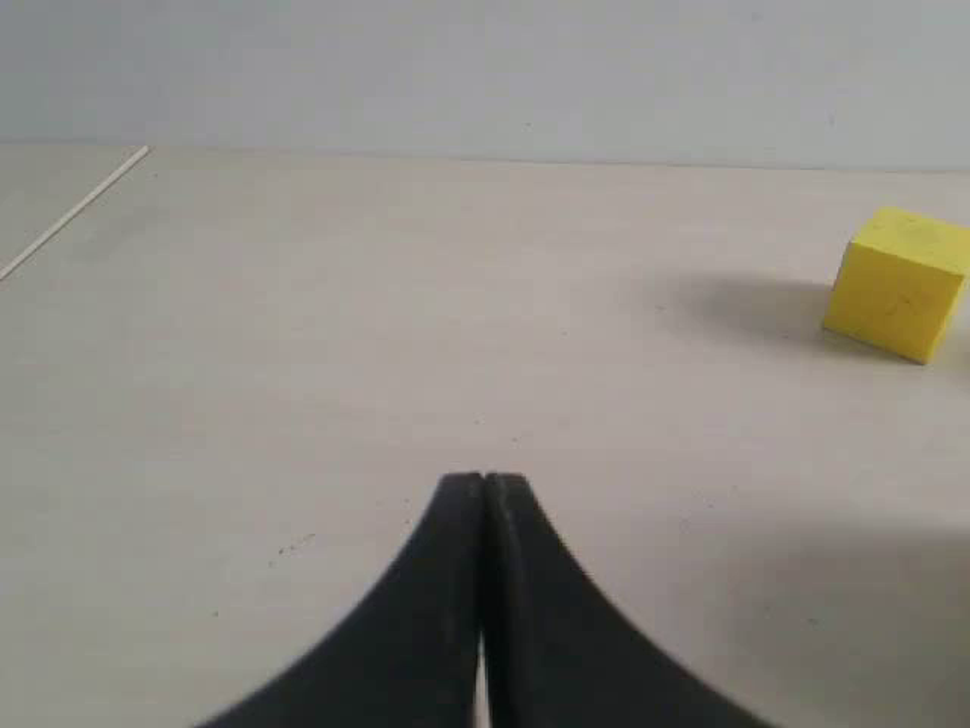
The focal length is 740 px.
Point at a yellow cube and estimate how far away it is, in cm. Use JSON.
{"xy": [904, 269], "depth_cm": 41.1}
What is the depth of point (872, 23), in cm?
57.9
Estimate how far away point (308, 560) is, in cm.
32.3
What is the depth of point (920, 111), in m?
0.61
